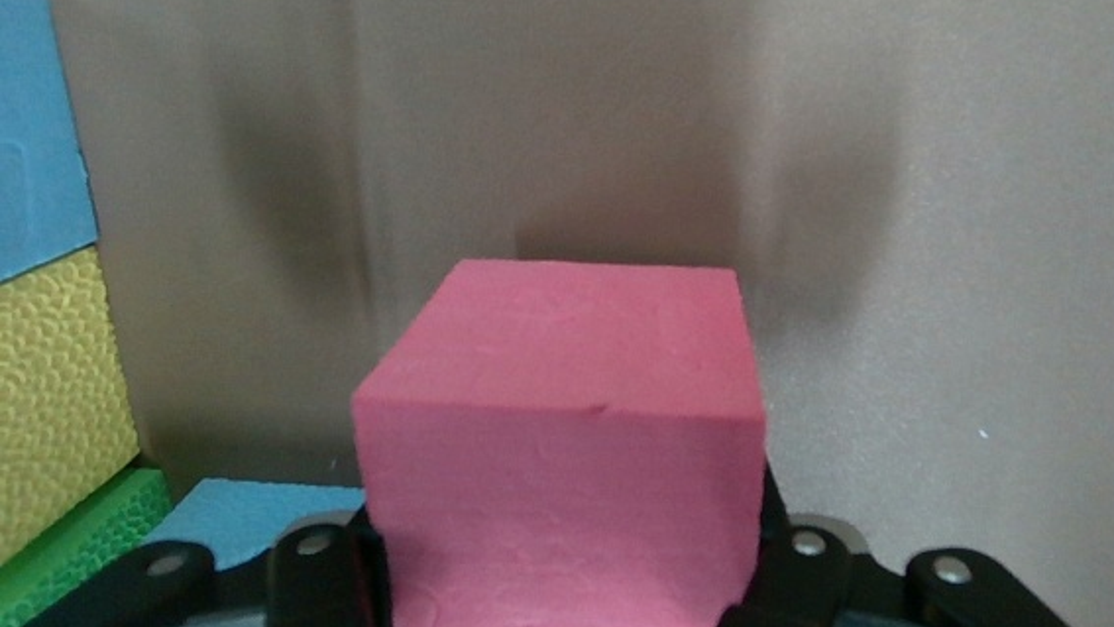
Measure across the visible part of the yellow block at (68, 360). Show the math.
Real size ≈ 6.2 cm
Edge pixels: (68, 256), (68, 512)
Size in the image = 512 - 256 = 256 px
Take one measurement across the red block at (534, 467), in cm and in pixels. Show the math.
Real size ≈ 5.9 cm
Edge pixels: (362, 467), (763, 467)
Size in the image = 763 - 362 = 401 px
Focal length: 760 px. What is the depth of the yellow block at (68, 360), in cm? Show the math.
Depth = focal length * real size / size in the image = 760 * 6.2 / 256 = 18.4 cm
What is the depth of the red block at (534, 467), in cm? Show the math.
Depth = focal length * real size / size in the image = 760 * 5.9 / 401 = 11.2 cm
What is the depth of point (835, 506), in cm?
18.2
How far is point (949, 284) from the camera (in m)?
0.16
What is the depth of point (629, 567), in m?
0.11
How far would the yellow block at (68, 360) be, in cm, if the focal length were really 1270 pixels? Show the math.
Depth = focal length * real size / size in the image = 1270 * 6.2 / 256 = 30.8 cm
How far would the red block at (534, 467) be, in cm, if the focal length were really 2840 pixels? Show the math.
Depth = focal length * real size / size in the image = 2840 * 5.9 / 401 = 41.8 cm
